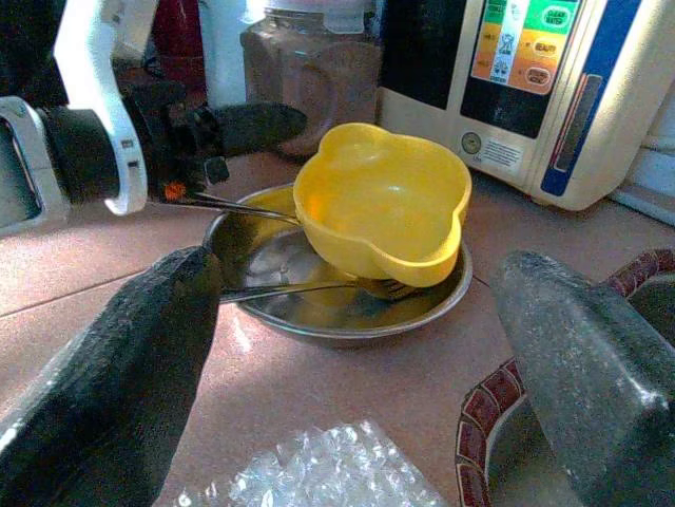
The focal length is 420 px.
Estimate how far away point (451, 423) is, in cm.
19.7
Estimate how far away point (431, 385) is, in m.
0.21
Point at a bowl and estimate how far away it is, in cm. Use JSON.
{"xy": [381, 198], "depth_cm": 29.7}
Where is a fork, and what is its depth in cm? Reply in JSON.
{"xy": [383, 289], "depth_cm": 25.8}
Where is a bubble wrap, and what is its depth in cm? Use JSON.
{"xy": [348, 465], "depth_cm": 14.0}
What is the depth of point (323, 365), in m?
0.22
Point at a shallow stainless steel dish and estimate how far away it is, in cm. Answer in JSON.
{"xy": [258, 250], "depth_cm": 28.6}
